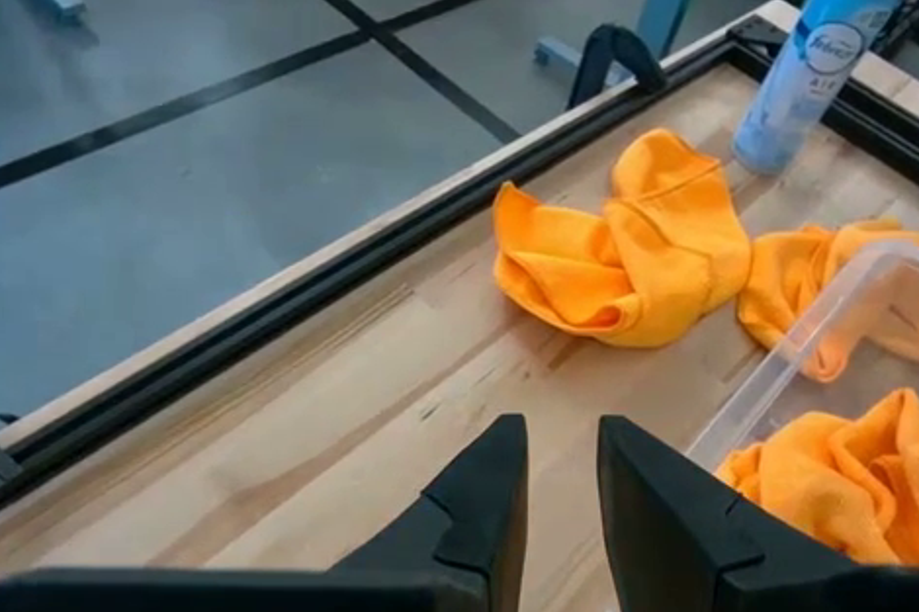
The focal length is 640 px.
The orange microfiber towel @ (912,495) lies roughly 0.304 meters from the fingertips.
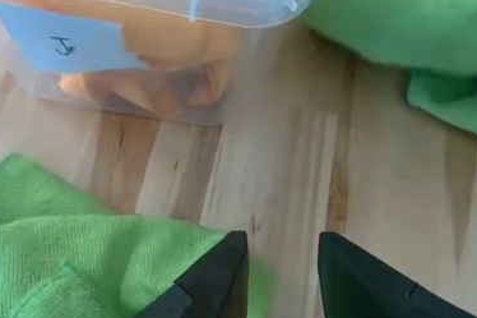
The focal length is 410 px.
The orange cloth @ (186,49) lies roughly 0.150 meters from the fingertips.
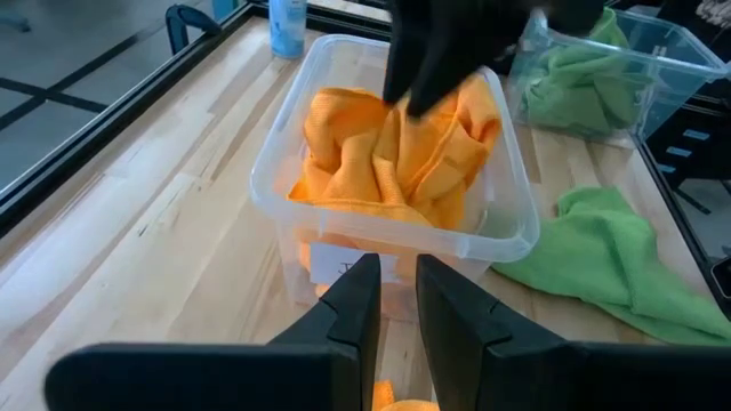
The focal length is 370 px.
The green cloth @ (592,263) lies roughly 0.344 meters from the fingertips.
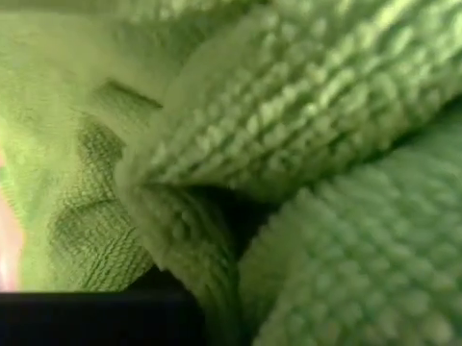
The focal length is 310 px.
The green cloth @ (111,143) lies roughly 0.048 meters from the fingertips.
